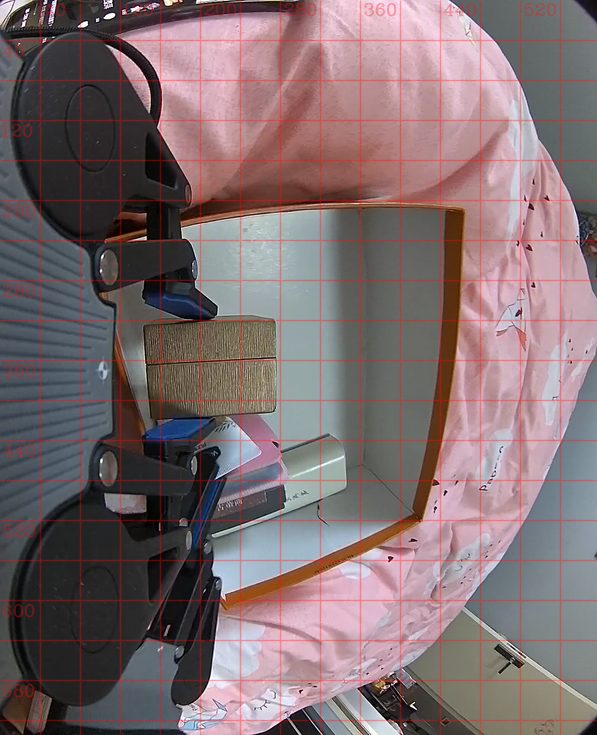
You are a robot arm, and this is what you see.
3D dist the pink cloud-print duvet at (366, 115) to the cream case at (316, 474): 31.9 centimetres
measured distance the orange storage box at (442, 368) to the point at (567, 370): 84.9 centimetres
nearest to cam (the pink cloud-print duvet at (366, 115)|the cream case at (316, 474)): The pink cloud-print duvet
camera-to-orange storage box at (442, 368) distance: 25.0 centimetres
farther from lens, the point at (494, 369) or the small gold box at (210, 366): The point at (494, 369)
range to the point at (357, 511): 34.4 centimetres
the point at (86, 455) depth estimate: 5.4 centimetres
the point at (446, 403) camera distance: 25.6 centimetres
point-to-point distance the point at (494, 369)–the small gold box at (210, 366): 44.8 centimetres
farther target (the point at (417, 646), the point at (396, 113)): The point at (417, 646)
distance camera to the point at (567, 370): 75.2 centimetres
